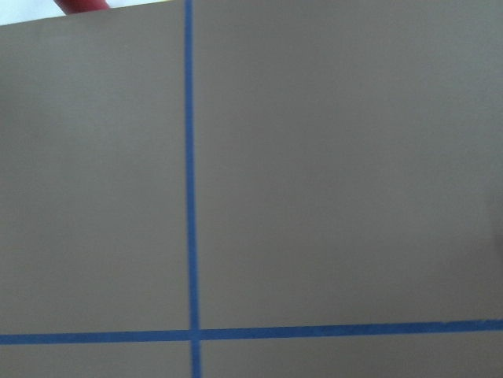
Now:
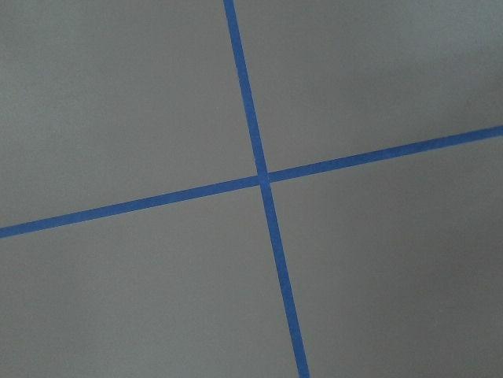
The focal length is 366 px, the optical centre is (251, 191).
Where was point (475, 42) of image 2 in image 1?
[420, 231]
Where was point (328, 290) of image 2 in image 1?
out of view
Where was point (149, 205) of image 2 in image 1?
[84, 341]
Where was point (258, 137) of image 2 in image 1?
[197, 291]
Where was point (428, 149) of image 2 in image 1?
[360, 334]
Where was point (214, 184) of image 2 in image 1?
[148, 331]
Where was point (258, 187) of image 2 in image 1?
[188, 343]
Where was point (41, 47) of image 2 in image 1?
[29, 175]
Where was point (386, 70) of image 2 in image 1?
[328, 245]
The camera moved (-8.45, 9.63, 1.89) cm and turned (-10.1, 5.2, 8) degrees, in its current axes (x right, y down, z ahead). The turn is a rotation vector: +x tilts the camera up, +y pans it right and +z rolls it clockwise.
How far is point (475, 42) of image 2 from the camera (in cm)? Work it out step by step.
Same point in image 1: (420, 231)
Lens distortion: small
Without the rotation = (420, 231) rotated by (10.1, -5.2, -8) degrees = (381, 145)
Disparity in y = 145 - 42 = 103 px
Pixels from centre = 145 - 191 = -46 px
Depth = (focal length × move down - pixels from centre × move ahead) / disparity = (366 × 9.63 - (-46) × 1.89) / 103 = (3524.58 - (-86.94)) / 103 = 3611.52 / 103 = 35.1 cm
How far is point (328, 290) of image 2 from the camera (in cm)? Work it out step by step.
Same point in image 1: out of view, so can't triangulate
Estimated depth ≈ 34.2 cm
